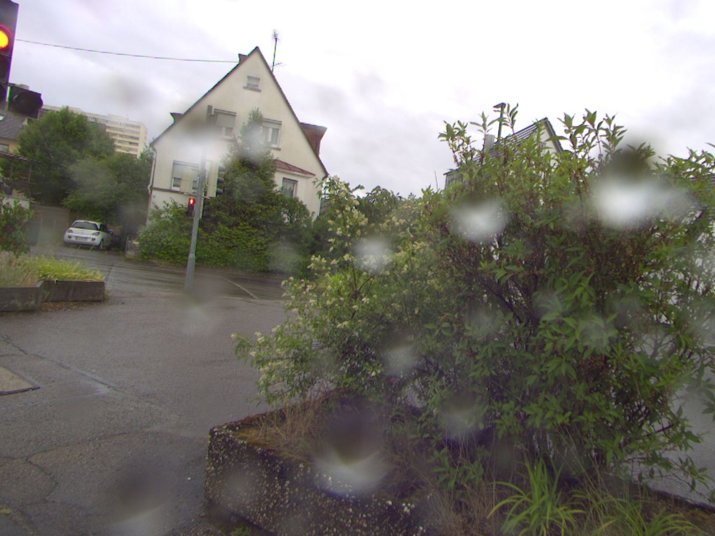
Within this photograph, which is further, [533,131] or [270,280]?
[270,280]

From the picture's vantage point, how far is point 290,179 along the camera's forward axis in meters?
28.2

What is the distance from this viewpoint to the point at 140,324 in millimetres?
7841

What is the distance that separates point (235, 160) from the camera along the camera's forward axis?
25273 millimetres

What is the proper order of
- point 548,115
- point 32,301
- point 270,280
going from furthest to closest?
point 270,280 > point 32,301 > point 548,115

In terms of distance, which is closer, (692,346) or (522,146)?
(692,346)

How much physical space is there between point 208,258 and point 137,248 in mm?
2886

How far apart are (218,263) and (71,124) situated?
71.4 feet

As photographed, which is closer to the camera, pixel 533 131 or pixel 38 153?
pixel 533 131

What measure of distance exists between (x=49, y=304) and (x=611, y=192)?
863 centimetres

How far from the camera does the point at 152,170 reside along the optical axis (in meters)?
27.2

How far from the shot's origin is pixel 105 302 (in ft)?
31.3

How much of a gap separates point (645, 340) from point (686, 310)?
0.80 feet

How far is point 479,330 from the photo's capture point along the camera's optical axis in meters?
2.62

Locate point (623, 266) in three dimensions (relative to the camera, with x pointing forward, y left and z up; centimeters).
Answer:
(191, -100, 0)

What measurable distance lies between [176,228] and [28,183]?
19.7 meters

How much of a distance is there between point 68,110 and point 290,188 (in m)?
21.5

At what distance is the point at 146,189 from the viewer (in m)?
31.4

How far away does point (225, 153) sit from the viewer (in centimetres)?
2792

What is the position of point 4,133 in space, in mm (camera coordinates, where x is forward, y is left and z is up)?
(49319, 29775, 11110)

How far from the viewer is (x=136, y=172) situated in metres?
31.7

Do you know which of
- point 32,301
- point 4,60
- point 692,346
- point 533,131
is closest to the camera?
point 692,346

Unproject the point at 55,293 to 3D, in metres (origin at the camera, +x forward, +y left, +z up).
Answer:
(8.64, 4.49, -0.36)
